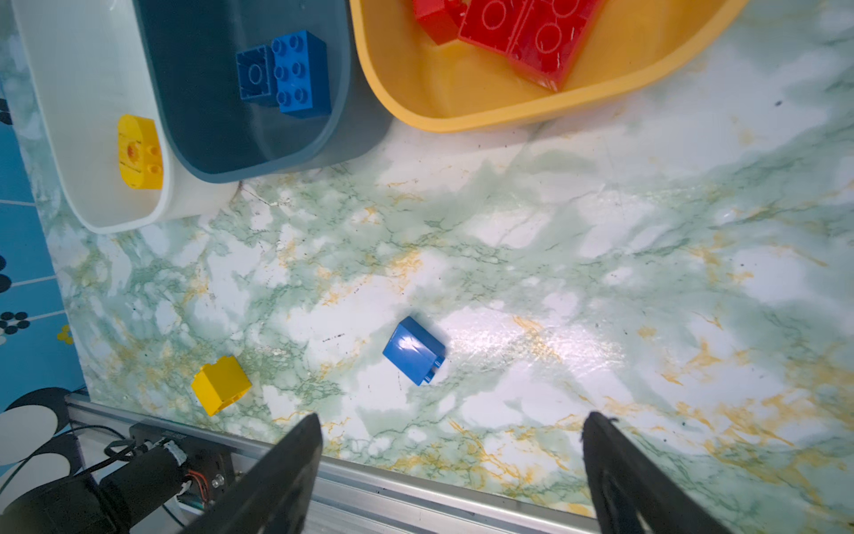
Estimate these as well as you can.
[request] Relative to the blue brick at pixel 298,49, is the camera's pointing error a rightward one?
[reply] yes
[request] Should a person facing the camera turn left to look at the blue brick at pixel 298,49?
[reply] no
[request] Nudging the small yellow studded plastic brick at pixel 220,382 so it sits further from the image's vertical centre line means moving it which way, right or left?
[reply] left
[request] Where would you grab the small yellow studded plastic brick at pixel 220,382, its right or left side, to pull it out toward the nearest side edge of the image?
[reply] left
